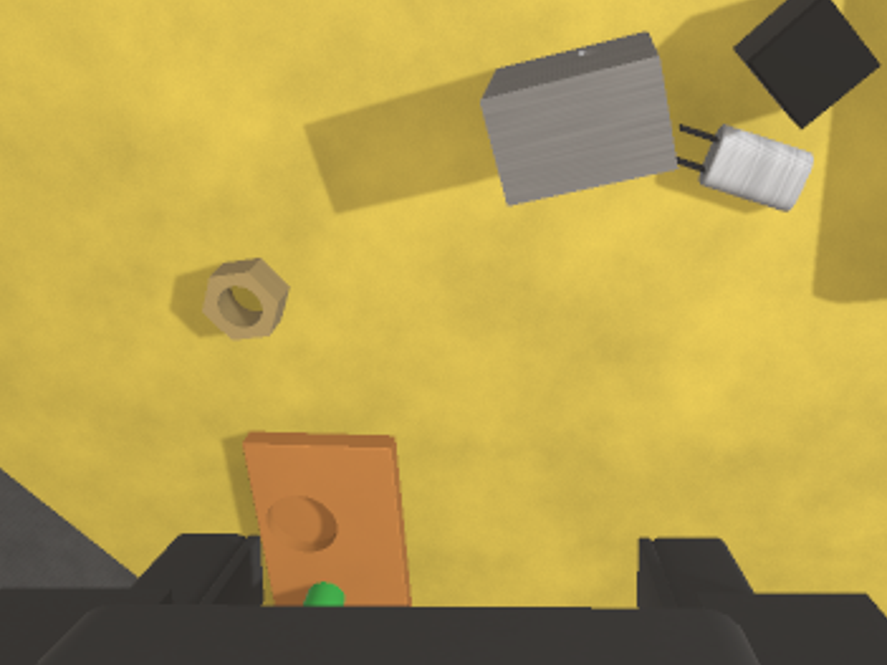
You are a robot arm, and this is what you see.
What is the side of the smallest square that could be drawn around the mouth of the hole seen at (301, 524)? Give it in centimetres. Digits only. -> 3.8
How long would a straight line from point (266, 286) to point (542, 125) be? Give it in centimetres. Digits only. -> 15.6
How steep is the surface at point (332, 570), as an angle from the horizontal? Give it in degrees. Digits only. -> 1
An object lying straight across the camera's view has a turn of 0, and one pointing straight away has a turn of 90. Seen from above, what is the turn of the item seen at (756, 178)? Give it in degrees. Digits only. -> 15
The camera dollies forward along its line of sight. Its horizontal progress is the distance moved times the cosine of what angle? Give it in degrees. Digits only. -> 61
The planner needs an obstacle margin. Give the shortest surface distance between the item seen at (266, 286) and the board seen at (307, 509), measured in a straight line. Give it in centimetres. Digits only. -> 6.2
